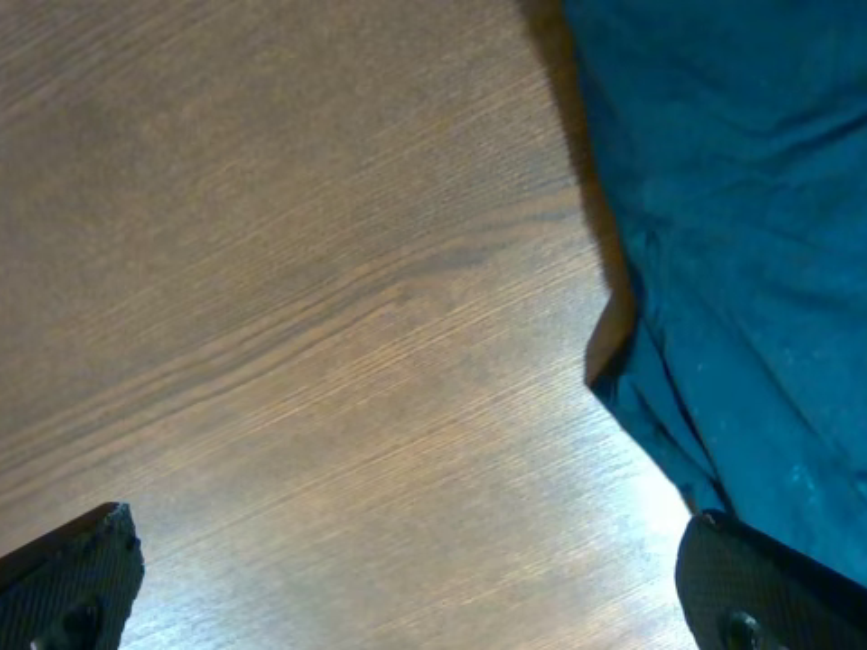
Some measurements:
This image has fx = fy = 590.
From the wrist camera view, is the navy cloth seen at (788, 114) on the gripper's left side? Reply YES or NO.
NO
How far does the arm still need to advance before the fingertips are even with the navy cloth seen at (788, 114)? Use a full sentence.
For the fingertips to be even with the navy cloth seen at (788, 114), the arm must advance 20.9 centimeters.
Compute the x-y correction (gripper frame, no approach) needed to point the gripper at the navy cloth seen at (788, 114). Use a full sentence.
Aligning the claw with the navy cloth seen at (788, 114) in the gripper frame takes 17.1 centimeters to the right and 4.8 centimeters up.
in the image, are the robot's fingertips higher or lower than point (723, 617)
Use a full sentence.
The robot's fingertips are higher in the image.
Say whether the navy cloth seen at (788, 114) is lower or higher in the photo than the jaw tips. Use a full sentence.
In the photo, the navy cloth seen at (788, 114) appears higher than the jaw tips.
